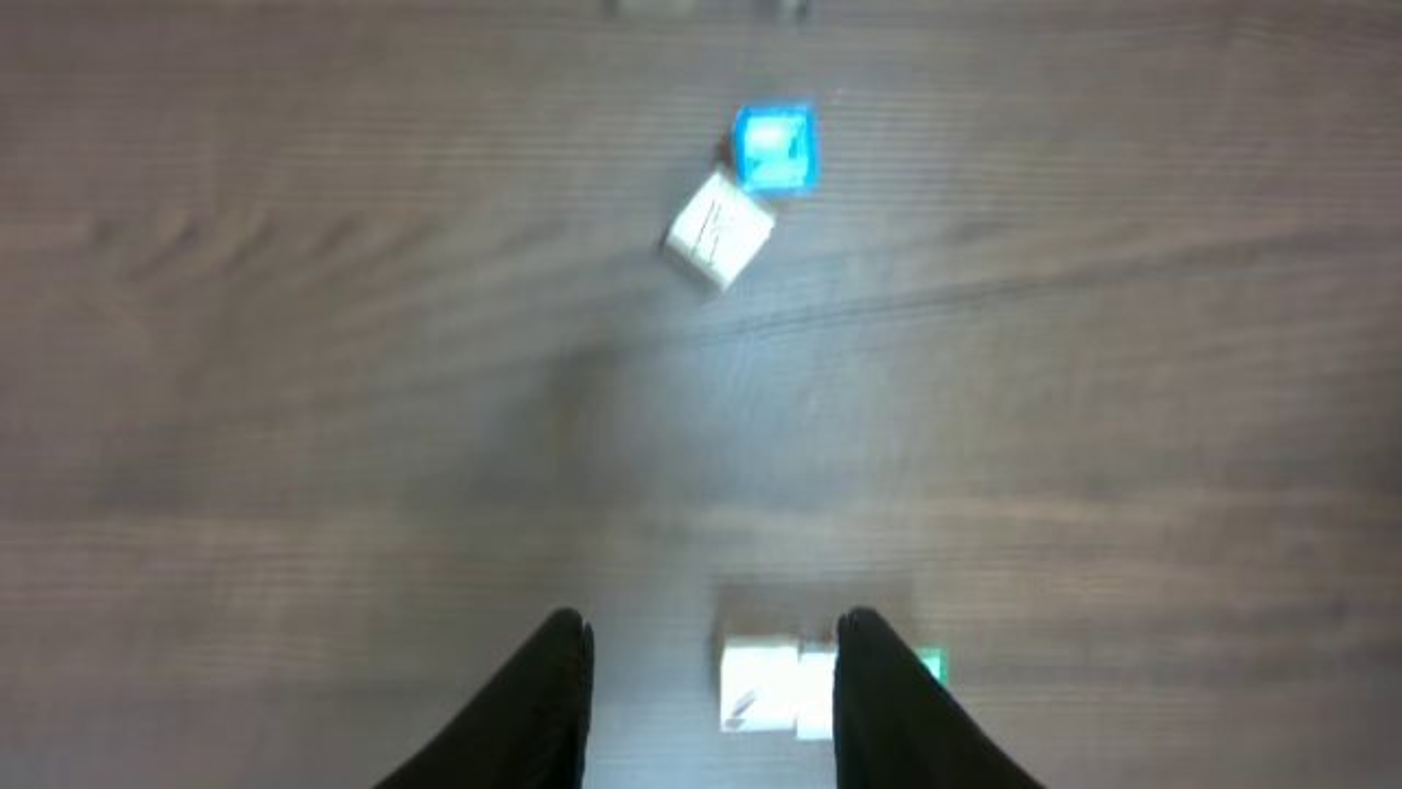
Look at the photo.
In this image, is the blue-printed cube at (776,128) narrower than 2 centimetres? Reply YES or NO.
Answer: NO
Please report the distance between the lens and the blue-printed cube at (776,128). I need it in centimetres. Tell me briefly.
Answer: Maybe 26.7 centimetres.
